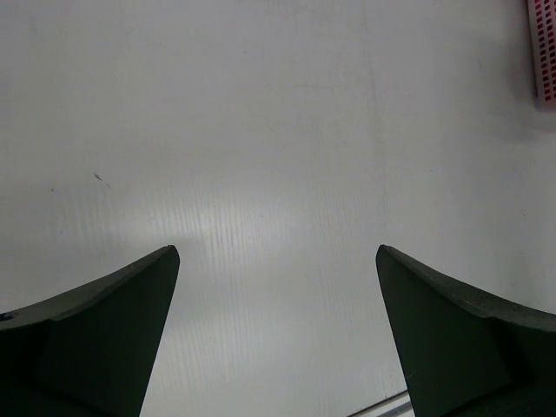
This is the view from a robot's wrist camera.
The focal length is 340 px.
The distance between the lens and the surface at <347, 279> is 14.7 in.
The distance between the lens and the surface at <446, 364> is 3.5 in.
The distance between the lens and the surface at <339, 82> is 15.0 in.
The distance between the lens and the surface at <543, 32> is 21.0 in.
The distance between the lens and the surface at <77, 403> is 3.1 in.
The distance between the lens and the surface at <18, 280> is 9.8 in.
